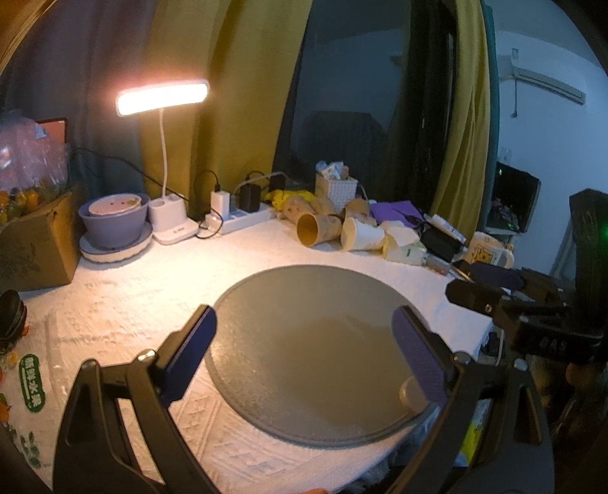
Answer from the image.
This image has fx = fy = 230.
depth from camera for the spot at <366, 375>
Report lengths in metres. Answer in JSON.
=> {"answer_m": 0.228}
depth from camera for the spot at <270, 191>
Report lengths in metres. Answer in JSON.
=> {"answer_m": 0.660}
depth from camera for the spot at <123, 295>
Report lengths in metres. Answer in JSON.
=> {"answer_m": 0.268}
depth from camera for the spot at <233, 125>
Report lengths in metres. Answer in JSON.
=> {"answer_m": 0.474}
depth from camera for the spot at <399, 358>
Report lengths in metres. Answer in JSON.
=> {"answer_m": 0.252}
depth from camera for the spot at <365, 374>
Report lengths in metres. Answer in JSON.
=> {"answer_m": 0.230}
